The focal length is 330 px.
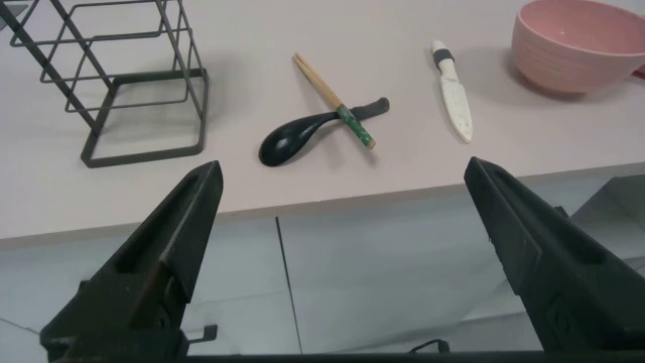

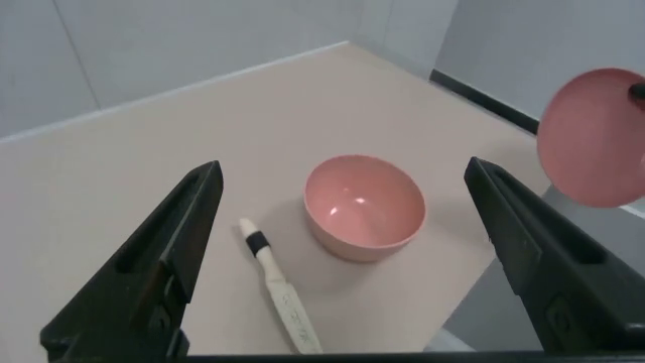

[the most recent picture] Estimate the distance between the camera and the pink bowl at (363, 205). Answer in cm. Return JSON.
{"result_cm": 47.9}
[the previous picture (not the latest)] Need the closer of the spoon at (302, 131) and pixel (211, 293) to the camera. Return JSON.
{"result": "spoon at (302, 131)"}
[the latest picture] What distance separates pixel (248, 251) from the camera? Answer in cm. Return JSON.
{"result_cm": 41.2}
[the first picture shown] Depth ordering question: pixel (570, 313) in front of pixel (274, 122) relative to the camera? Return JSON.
{"result": true}
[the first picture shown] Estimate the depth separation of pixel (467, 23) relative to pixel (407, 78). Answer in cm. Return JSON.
{"result_cm": 12.5}
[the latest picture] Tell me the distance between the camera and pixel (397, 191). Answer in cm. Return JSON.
{"result_cm": 45.5}
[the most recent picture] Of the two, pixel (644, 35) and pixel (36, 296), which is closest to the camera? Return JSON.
{"result": "pixel (36, 296)"}
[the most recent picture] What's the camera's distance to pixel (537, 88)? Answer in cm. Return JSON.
{"result_cm": 112.2}
